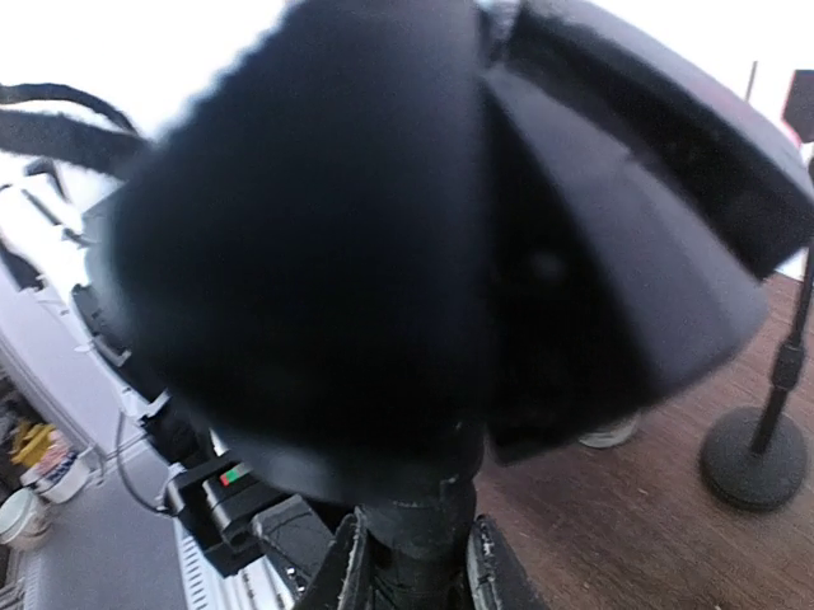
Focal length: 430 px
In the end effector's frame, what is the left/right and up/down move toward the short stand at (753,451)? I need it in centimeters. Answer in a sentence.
To line the gripper up with the short stand at (753,451) in its own frame, it should move 29.6 centimetres right and 14.6 centimetres down.

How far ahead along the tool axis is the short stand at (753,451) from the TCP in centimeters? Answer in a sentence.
Depth-wise, along the approach, the short stand at (753,451) lies in front of the fingers by 14.4 centimetres.

